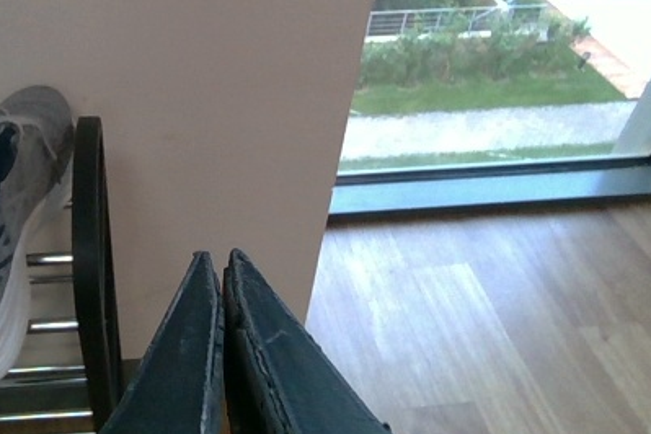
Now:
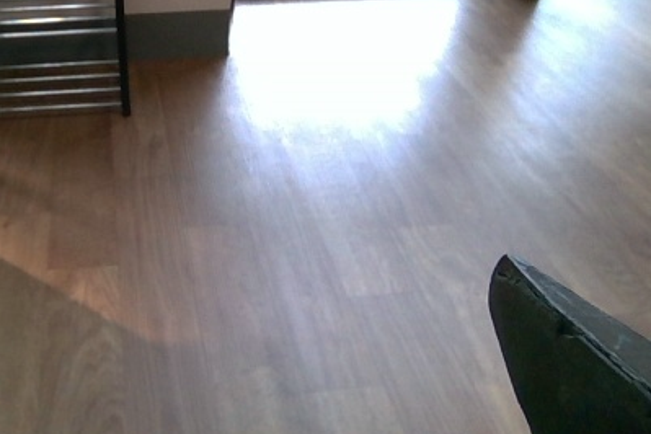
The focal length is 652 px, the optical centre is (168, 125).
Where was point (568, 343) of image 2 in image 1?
on the gripper
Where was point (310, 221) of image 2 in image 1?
hidden
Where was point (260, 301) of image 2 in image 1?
hidden
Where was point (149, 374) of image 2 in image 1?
hidden
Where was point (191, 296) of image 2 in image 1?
hidden
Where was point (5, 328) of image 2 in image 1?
out of view
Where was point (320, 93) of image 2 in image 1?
hidden
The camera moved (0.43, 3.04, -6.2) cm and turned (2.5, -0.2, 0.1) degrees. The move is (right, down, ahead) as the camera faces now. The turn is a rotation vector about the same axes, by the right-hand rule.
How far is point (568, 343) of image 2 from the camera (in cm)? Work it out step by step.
Match in image 1: it moves with the camera, so can't triangulate
Estimated depth ≈ 8.2 cm
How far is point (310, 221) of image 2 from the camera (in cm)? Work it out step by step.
Match in image 1: hidden, so can't triangulate
Estimated depth ≈ 99.7 cm
